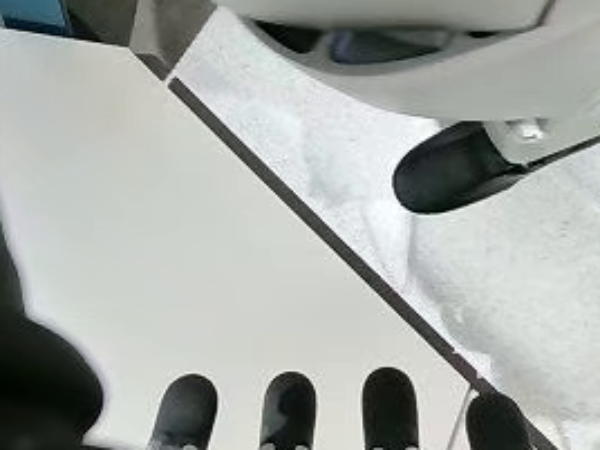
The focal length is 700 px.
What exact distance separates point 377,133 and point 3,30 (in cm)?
32.1

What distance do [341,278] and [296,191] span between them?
156mm

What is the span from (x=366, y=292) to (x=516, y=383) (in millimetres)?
188

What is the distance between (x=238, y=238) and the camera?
0.51m

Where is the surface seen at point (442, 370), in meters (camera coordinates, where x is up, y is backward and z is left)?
(-0.116, -0.543, -0.112)

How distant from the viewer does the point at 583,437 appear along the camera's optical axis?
2.056 feet

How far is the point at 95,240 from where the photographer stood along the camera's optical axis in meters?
0.41

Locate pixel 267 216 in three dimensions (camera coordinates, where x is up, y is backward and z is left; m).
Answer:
(0.006, -0.559, 0.026)

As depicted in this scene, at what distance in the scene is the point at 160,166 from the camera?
515 millimetres

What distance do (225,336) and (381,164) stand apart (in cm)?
29.1

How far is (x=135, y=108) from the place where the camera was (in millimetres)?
552

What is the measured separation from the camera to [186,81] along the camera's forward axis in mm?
716

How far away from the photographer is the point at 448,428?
1.619 feet

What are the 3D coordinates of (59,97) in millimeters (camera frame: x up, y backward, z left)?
(87, -496, 167)

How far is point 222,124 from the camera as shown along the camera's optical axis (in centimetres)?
70.0

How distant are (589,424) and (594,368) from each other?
52 millimetres

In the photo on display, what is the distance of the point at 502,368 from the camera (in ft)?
2.11
